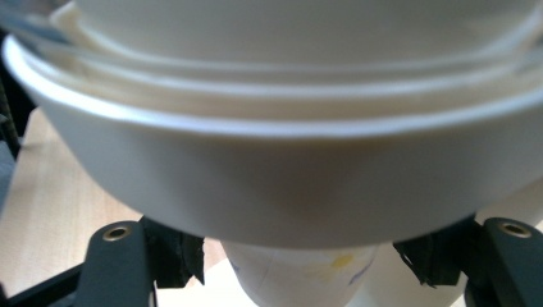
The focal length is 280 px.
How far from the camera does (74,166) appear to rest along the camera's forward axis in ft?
0.967

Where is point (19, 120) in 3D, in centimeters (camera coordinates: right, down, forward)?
(-32.8, -4.2, 36.0)

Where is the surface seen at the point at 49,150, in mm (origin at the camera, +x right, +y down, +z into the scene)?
(-255, -3, 317)

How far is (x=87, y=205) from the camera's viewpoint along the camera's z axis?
25.5 cm

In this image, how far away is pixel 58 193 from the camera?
26.5cm

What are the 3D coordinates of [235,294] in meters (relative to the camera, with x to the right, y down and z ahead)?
(-0.024, 0.095, 0.185)

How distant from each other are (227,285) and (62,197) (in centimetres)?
18.9

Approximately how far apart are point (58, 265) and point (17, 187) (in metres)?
0.120

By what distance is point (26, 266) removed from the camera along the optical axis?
0.685 ft

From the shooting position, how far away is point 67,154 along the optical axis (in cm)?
31.2

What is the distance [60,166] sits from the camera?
0.966 ft

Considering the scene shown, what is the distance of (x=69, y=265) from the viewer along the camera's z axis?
209 millimetres

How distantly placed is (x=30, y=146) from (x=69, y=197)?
12.1 centimetres

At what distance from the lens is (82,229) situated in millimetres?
234

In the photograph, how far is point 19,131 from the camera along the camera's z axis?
1.148 feet
